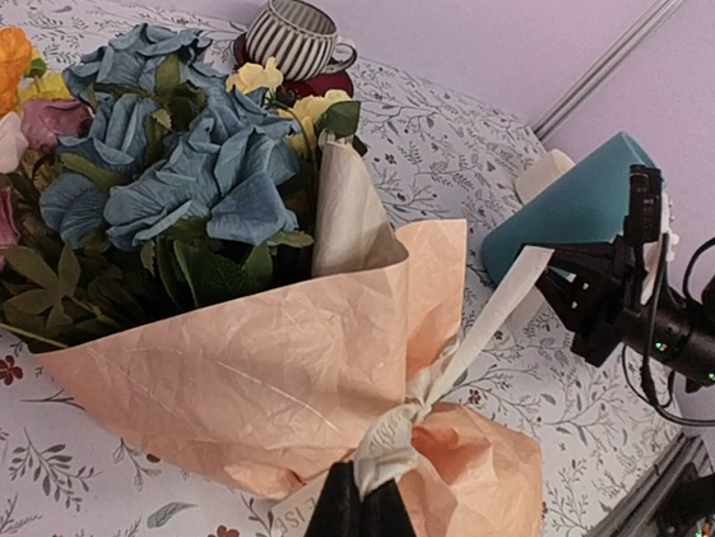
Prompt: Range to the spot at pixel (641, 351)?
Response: about 28.0cm

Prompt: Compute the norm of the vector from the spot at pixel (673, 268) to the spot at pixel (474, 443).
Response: about 69.9cm

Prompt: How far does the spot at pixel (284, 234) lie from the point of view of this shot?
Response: about 18.6cm

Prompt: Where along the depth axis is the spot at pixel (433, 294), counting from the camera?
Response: about 25.1cm

